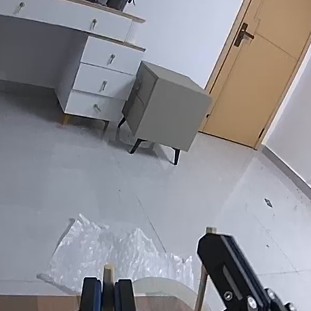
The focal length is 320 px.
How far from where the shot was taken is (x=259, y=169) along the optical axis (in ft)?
8.867

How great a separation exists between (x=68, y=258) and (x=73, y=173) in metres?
0.531

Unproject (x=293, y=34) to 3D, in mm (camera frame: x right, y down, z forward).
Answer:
(1285, -1143, 2655)

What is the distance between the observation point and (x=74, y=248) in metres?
1.014

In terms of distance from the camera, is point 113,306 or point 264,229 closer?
point 113,306

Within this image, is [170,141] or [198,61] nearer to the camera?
[170,141]

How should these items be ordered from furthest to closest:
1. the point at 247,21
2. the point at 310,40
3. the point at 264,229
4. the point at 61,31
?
1. the point at 310,40
2. the point at 247,21
3. the point at 61,31
4. the point at 264,229

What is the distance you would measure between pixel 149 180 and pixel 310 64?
2.206 m

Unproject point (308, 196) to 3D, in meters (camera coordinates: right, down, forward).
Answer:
(1.387, 0.311, 2.685)

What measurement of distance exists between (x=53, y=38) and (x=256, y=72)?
5.621 ft

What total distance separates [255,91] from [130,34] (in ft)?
5.102

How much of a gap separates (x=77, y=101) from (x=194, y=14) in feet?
3.713

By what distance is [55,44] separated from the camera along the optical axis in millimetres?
1976

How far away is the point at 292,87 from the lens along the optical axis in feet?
9.776

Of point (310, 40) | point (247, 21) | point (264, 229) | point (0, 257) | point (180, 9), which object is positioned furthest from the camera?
point (310, 40)

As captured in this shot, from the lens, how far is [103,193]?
1.390 metres

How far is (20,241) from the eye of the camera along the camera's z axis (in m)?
0.940

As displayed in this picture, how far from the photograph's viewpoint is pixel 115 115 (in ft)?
6.260

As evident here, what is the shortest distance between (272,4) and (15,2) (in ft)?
6.715

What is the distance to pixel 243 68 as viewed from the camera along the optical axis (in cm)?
264.8

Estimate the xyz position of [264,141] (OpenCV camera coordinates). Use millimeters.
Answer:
(1132, -166, 3224)

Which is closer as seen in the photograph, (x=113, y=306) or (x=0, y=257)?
(x=113, y=306)

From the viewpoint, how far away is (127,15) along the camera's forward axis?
5.261 ft
